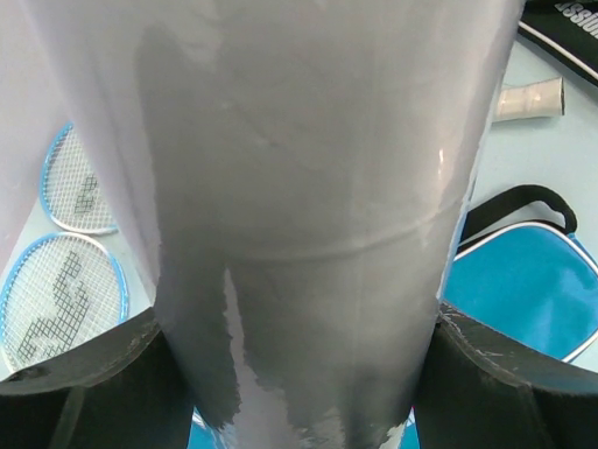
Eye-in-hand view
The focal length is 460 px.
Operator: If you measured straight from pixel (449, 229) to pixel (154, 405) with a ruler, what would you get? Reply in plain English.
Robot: Between pixel (449, 229) and pixel (154, 405), the distance is 0.068 metres.
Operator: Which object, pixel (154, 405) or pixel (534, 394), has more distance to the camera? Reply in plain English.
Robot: Between pixel (154, 405) and pixel (534, 394), the more distant from the lens is pixel (154, 405).
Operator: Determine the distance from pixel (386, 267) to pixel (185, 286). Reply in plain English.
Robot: As the crow flies, pixel (386, 267) to pixel (185, 286) is 0.033 metres.
